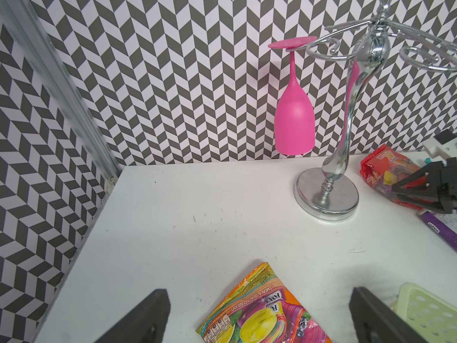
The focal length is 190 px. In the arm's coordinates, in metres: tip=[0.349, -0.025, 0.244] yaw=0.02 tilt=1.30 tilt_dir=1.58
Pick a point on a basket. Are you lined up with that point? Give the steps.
Basket: pixel (433, 317)
Going straight down, the gripper lands: below the picture
Gap right in the picture ≈ 0.242 m
Gap up in the picture ≈ 0.037 m
Picture right, in the arm's axes = (cos(yaw), sin(yaw)) = (cos(0.02), sin(0.02)) = (1.000, 0.020)
Picture up, in the arm's axes = (-sin(yaw), cos(yaw)) = (-0.020, 1.000)
Move = gap right × picture right + gap up × picture up = 0.242 × (1.000, 0.020) + 0.037 × (-0.020, 1.000) = (0.241, 0.042) m
Goal = tip + move = (0.349, -0.025) + (0.241, 0.042) = (0.590, 0.017) m
Length of the move = √(0.241² + 0.042²) = 0.245 m
Lined up (within 0.02 m)? 0.245 ≥ 0.02, so no
